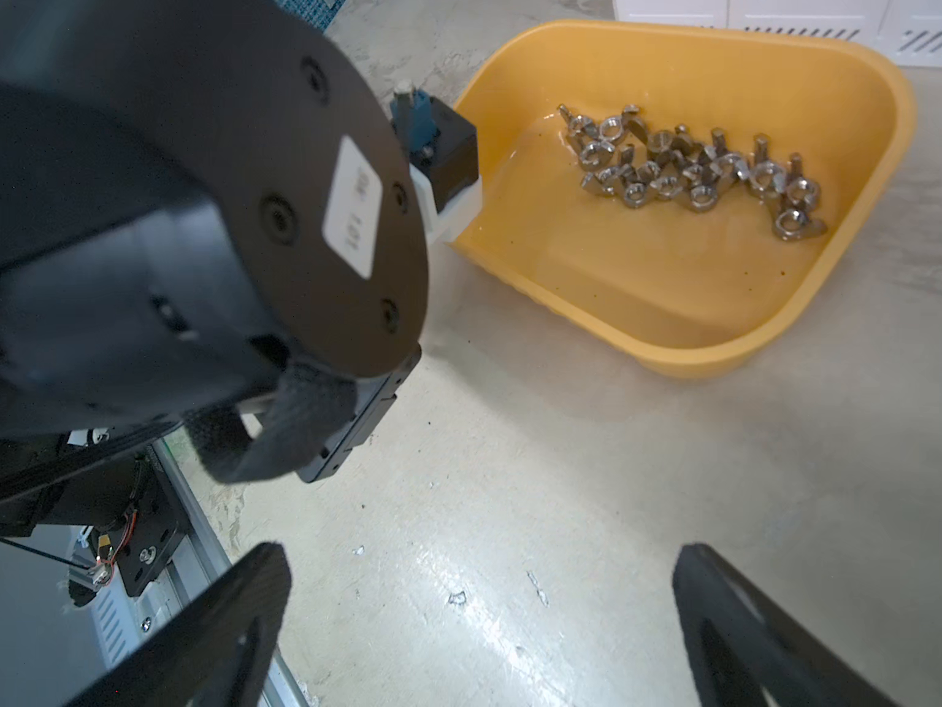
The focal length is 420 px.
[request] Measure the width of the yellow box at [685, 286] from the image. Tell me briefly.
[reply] The real-world width of the yellow box at [685, 286] is close to 16.8 centimetres.
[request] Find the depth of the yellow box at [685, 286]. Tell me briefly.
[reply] The yellow box at [685, 286] lies at roughly 24.7 centimetres from the camera.
